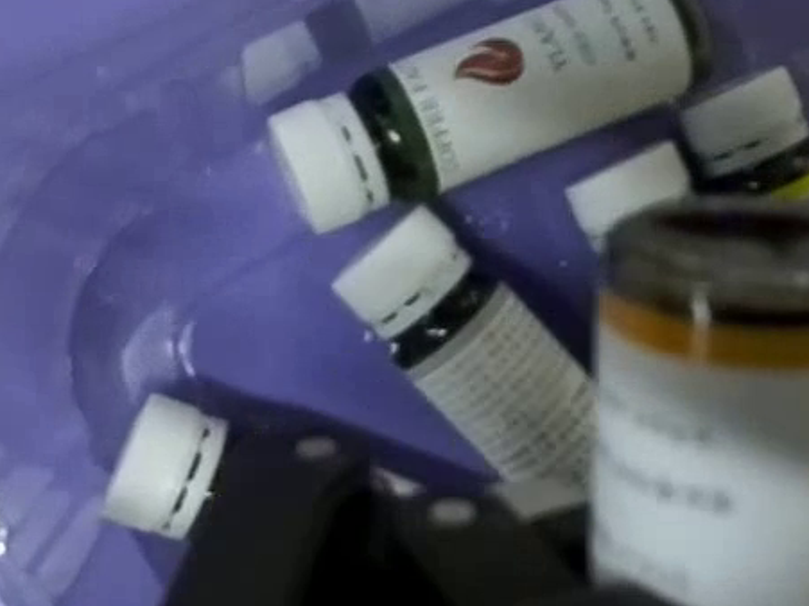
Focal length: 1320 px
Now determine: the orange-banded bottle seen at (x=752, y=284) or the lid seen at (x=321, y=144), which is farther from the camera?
The lid.
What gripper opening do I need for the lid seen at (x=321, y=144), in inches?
Just about 0.6 in.
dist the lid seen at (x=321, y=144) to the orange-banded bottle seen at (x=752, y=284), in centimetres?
12.8 cm
